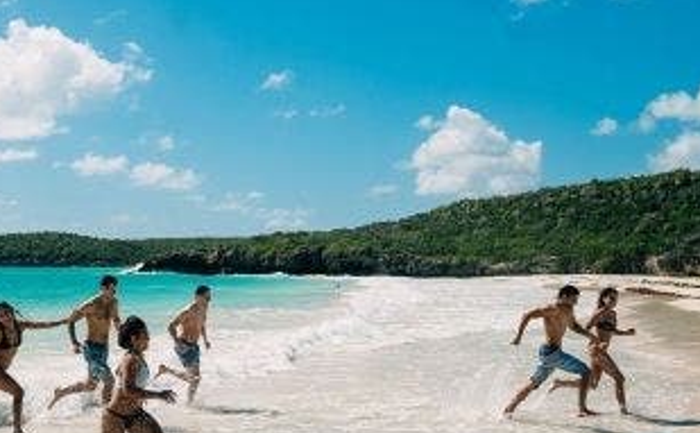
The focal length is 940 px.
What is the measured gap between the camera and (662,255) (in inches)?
3253

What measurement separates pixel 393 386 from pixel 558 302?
4.52 metres

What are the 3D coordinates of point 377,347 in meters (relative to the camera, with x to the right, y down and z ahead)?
(0.62, 3.25, 23.85)

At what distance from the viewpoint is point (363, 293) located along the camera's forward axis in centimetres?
6004

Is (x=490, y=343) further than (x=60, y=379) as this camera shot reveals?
Yes

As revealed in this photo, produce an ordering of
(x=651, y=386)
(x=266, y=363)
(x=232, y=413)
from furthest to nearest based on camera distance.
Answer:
1. (x=266, y=363)
2. (x=651, y=386)
3. (x=232, y=413)

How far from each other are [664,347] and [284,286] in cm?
5581

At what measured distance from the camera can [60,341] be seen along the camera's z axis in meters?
25.1

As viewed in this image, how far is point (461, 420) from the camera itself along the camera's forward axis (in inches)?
519

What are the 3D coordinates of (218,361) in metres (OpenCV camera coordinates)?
(-2.86, 3.12, 20.31)

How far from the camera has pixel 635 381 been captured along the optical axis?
55.7 feet

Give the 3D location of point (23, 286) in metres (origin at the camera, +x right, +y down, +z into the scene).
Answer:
(-27.31, 5.96, 76.63)

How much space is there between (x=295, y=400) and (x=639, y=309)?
28.5 meters

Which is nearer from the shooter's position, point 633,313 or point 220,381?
point 220,381

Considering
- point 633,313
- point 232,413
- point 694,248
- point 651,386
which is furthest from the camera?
point 694,248

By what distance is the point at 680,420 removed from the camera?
42.6 ft

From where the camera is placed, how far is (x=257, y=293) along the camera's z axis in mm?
61139

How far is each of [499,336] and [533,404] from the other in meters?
12.6

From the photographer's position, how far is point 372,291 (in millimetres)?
64228

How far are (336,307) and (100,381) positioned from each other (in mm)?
31007

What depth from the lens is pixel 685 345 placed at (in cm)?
2404

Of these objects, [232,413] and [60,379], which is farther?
[60,379]

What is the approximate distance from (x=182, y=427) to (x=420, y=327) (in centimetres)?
1860
